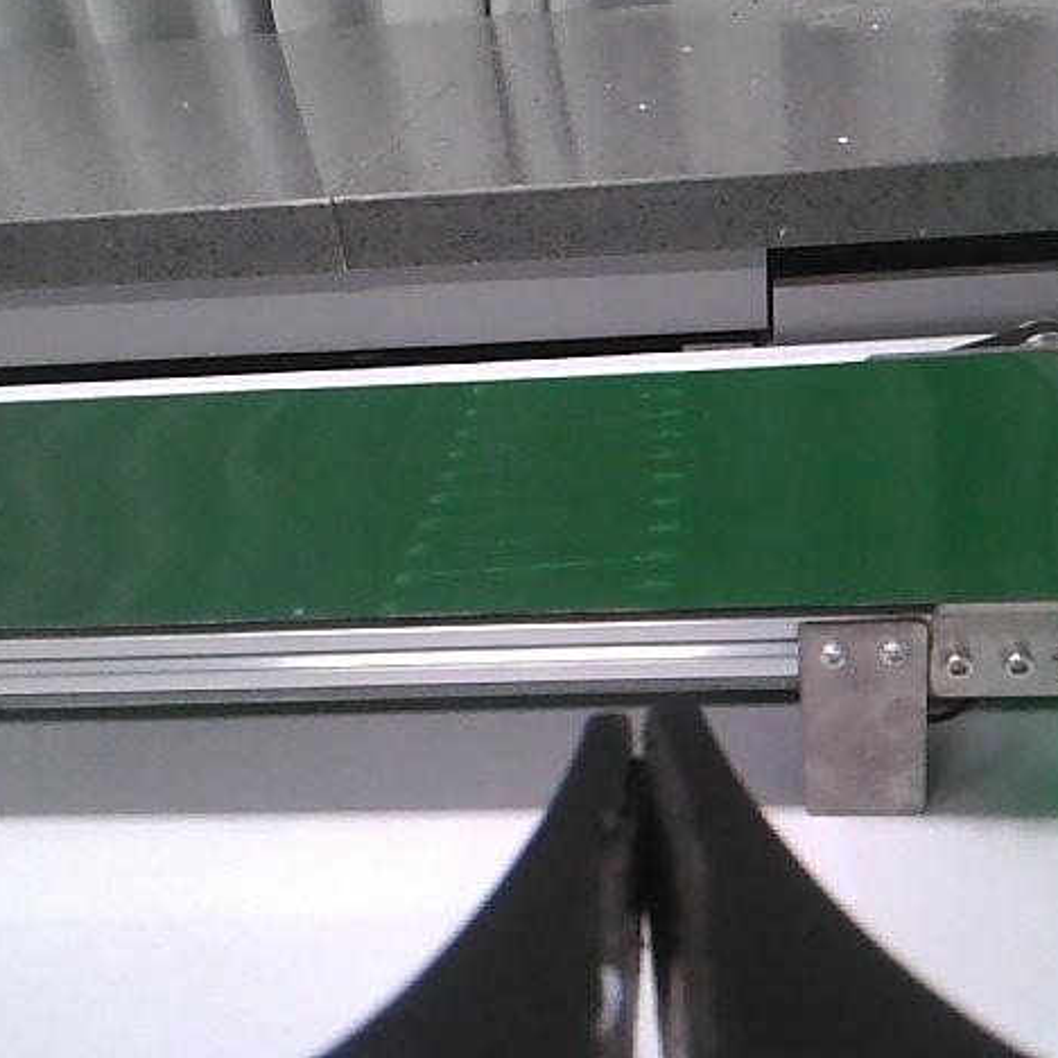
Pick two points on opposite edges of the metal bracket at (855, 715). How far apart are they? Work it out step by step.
True size ≈ 3.2 cm
Endpoints: (803, 715), (925, 715)
Size in the image = 925 − 803 = 122 px
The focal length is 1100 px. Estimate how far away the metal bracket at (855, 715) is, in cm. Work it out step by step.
Distance from the camera = focal length × true size / size in the image = 1100 × 3.2 / 122 = 28.9 cm
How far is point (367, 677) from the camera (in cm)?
31.0
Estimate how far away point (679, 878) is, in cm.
8.2
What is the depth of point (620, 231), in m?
0.552
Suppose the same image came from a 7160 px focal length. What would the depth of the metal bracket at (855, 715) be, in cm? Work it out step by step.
Distance from the camera = focal length × true size / size in the image = 7160 × 3.2 / 122 = 187.8 cm
